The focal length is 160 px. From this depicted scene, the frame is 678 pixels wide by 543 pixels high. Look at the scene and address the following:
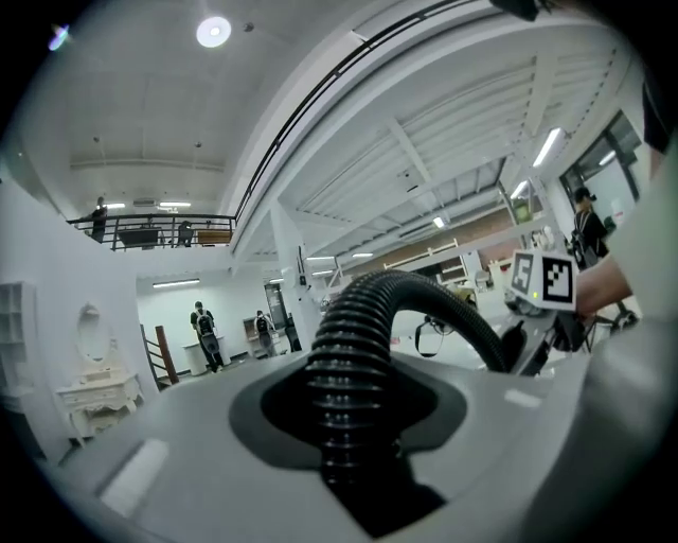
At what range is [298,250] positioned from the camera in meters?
1.796

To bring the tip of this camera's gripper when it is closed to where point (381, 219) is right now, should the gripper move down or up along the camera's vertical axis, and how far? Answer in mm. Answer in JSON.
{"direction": "up", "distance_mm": 457}

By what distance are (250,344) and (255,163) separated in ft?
16.830

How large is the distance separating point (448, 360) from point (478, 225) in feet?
18.057

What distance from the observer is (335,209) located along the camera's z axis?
9.791 feet

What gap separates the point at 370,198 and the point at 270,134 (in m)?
2.750

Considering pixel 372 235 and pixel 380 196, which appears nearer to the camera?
pixel 372 235

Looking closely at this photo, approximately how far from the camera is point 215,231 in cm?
339.7

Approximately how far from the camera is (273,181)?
181.8cm

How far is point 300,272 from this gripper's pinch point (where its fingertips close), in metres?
1.668

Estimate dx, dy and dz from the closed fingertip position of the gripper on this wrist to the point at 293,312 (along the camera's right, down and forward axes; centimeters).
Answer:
(-56.5, 42.7, 158.3)

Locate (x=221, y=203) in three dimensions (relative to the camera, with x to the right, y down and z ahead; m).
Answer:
(-4.693, -2.536, 4.997)

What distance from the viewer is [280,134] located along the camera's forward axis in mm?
2010

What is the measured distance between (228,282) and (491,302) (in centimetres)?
561.6

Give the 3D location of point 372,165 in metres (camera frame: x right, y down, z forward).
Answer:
(0.392, -1.439, 1.985)

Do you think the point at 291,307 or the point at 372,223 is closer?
the point at 372,223

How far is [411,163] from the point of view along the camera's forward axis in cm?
205.5

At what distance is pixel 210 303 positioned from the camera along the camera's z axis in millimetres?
3637

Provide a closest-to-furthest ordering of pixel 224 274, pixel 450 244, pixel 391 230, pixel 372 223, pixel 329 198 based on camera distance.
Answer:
pixel 372 223 → pixel 391 230 → pixel 329 198 → pixel 224 274 → pixel 450 244

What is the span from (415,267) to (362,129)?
51.62 inches

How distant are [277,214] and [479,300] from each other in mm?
2180

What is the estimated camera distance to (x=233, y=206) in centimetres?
482.1

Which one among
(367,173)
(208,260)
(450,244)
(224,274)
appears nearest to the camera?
(367,173)

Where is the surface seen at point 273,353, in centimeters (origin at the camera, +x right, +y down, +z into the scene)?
(-195.3, 235.5, 392.3)

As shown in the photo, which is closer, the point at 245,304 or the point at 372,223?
the point at 372,223

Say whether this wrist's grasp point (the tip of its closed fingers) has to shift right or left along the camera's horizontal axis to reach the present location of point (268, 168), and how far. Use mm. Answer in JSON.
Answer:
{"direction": "left", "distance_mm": 962}

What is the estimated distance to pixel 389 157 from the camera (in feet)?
6.111
